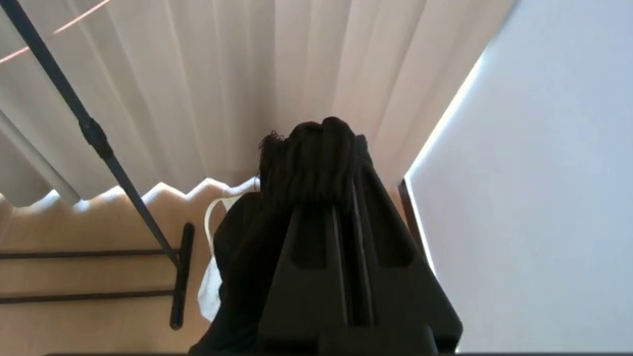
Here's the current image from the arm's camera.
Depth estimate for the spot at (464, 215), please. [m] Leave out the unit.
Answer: 1.122
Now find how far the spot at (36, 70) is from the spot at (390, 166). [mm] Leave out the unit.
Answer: 1284
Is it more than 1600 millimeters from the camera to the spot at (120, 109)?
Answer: No
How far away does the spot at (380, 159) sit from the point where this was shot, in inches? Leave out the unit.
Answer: 56.2
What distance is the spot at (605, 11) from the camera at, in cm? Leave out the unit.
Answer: 67.4
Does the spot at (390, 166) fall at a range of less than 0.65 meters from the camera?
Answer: No
